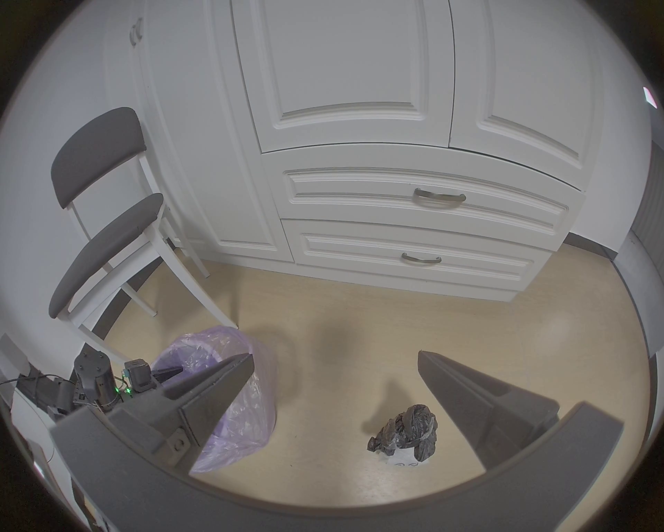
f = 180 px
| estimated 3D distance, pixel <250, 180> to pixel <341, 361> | 54 centimeters |
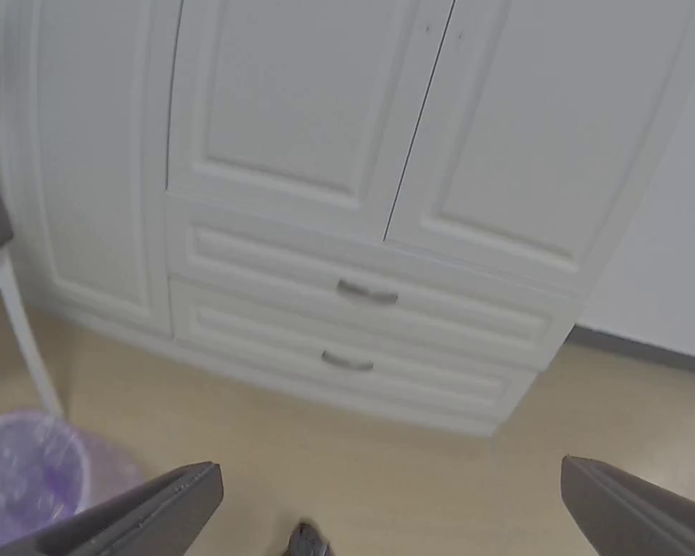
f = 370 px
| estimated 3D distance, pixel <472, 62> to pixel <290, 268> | 45 centimeters |
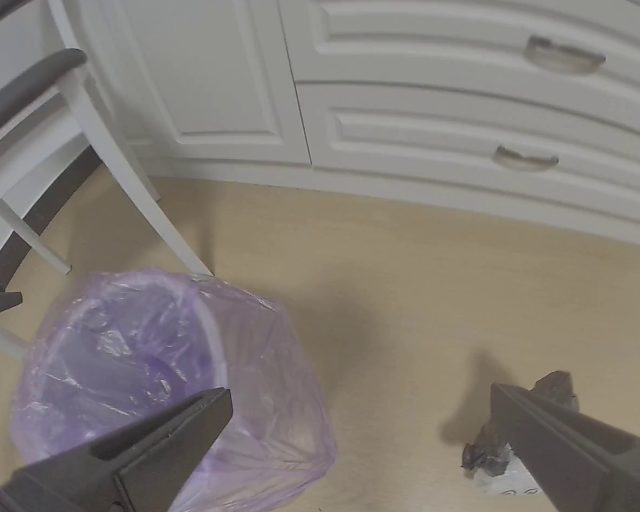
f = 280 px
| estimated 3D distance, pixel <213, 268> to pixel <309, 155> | 30 centimeters |
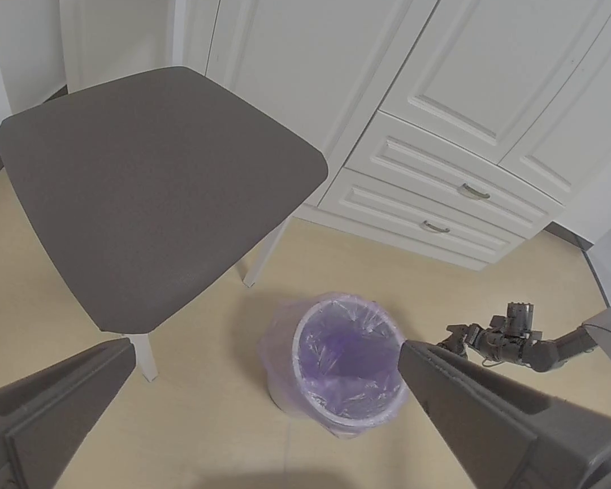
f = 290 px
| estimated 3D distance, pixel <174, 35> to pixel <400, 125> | 54 centimeters |
